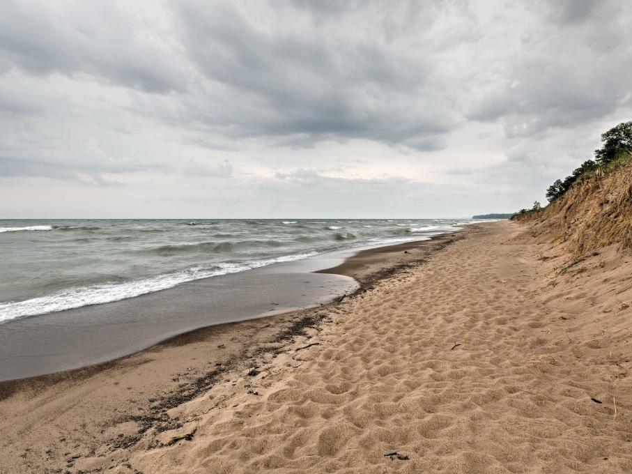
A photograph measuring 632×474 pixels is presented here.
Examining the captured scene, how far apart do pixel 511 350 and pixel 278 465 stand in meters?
3.71

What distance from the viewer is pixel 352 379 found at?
4182 mm

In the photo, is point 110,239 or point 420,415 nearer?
point 420,415

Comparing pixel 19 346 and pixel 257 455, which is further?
pixel 19 346

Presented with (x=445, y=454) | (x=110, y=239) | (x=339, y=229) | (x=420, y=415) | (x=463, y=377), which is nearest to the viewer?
(x=445, y=454)

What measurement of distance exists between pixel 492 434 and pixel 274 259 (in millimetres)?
15116

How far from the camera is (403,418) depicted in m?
3.14

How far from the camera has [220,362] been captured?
17.1 feet

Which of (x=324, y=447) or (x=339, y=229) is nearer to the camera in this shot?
(x=324, y=447)

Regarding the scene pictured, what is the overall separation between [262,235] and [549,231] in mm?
26669

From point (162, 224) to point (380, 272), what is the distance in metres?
72.2

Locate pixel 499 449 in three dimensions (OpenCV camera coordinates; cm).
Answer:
(156, 180, 257)

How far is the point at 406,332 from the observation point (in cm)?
574

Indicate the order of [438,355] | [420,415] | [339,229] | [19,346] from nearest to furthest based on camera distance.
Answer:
[420,415]
[438,355]
[19,346]
[339,229]

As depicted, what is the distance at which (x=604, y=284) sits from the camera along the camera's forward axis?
19.0 ft

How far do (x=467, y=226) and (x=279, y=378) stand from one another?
5977 centimetres

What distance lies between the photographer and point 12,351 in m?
5.88

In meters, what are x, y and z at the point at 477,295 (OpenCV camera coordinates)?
(4.09, 1.48, 7.66)

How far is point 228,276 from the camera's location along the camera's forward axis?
1257 cm

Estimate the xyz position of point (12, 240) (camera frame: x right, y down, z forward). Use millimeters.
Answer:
(-27510, 380, 28631)

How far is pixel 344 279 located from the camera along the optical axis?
1167cm

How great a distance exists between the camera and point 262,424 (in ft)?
10.8

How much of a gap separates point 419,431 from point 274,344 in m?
3.43
